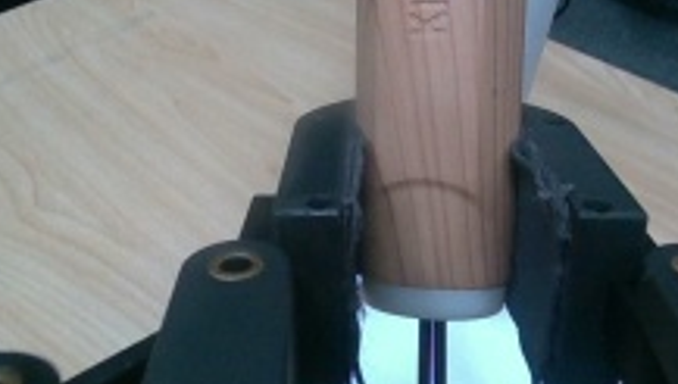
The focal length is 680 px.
Along the camera's viewing axis, the wooden handle at (438,23) is 3.4 in out.
The vector from the wooden handle at (438,23) to the spot at (329,301) has a length of 1.5 in.
The distance from the camera to the spot at (314,357) comes out to 3.2 in.
Seen from the camera, the spot at (476,310) lies at a depth of 3.7 in.
Along the optical axis, the spot at (629,179) is offset behind the spot at (560,279) by 13.0 in.
The range from the camera to the spot at (598,304) is 3.0 in.
From where the picture was taken, the spot at (438,110) is about 3.5 in away.
Seen from the camera, the spot at (329,301) lies at a depth of 3.1 in.
